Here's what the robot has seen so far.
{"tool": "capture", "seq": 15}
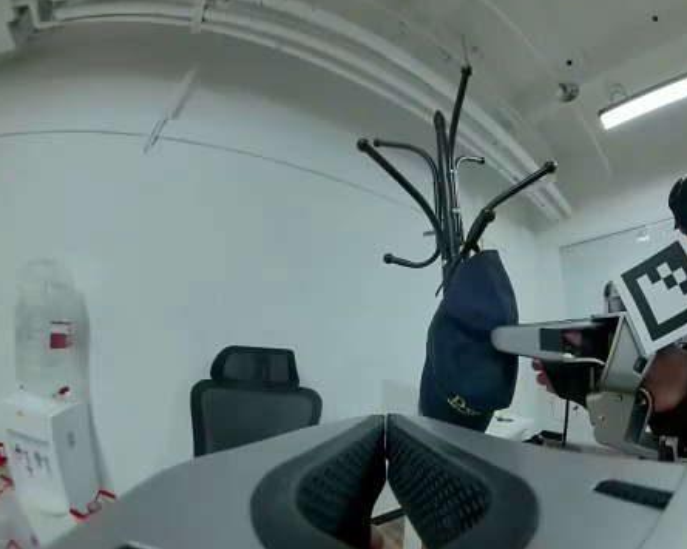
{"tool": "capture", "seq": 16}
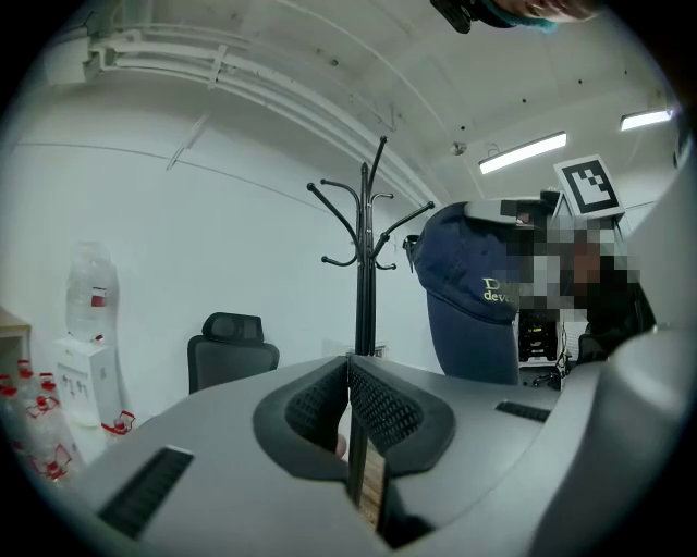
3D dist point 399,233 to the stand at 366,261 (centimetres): 236
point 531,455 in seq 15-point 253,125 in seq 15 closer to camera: point 531,455 in seq 15
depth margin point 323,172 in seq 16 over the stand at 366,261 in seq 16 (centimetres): 131
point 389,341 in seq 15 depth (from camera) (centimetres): 141
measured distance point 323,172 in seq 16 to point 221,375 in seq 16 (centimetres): 215
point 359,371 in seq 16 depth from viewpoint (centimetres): 9
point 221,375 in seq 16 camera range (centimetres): 73
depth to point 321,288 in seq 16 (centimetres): 150
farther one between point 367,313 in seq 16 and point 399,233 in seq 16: point 399,233 in seq 16
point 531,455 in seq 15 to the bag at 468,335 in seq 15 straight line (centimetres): 20
